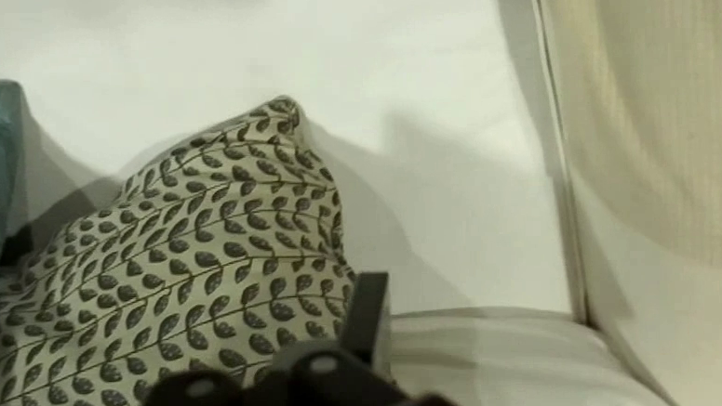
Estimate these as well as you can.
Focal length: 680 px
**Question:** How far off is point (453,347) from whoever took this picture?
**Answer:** Roughly 68.9 cm from the viewpoint.

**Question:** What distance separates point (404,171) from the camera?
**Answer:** Estimated at 67.0 cm.

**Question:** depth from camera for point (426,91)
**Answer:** 63.0 cm or so.

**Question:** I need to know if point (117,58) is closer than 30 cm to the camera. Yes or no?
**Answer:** no

